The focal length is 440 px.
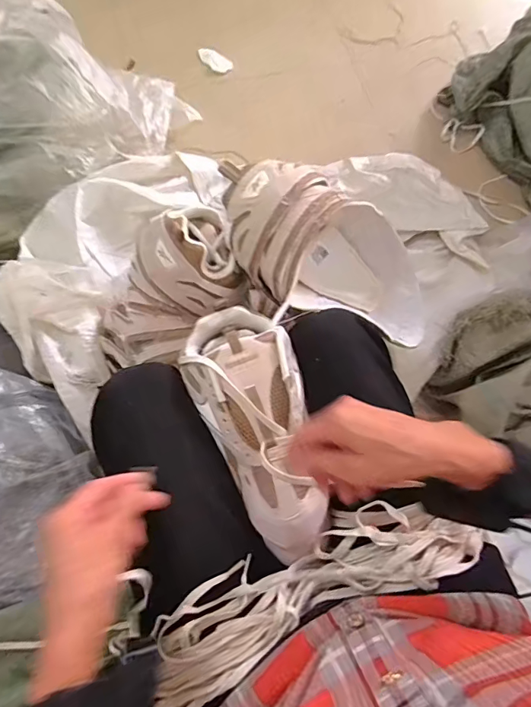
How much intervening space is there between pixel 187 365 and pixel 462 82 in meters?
1.061

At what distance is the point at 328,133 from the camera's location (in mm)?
1115

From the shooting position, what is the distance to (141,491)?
0.375 metres

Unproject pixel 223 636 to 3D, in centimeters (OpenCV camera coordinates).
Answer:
(-3.6, 24.4, 37.5)

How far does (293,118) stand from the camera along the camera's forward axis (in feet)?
3.682

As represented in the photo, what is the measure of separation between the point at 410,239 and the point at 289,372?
632 millimetres

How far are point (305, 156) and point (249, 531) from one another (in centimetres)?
101.2

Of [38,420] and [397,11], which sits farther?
[397,11]

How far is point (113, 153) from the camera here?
951 millimetres

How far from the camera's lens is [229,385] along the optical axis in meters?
0.427

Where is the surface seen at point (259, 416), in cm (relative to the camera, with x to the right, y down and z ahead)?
(-0.6, 6.1, 42.3)

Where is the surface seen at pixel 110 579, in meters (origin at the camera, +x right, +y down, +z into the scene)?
(-0.119, 0.174, 0.334)

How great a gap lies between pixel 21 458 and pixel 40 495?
63mm

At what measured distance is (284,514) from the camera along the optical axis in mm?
404

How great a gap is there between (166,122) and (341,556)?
1.034 m

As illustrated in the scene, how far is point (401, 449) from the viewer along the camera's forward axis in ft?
0.992

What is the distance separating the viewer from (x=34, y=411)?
0.706 m

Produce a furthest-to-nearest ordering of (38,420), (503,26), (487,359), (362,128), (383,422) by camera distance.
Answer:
1. (503,26)
2. (362,128)
3. (487,359)
4. (38,420)
5. (383,422)

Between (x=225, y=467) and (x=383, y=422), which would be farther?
(x=225, y=467)

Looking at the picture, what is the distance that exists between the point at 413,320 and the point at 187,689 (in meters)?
0.481

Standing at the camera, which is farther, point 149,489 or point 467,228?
point 467,228

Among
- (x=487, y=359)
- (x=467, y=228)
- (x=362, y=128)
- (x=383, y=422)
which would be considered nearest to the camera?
(x=383, y=422)

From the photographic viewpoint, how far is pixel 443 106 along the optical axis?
3.701 feet
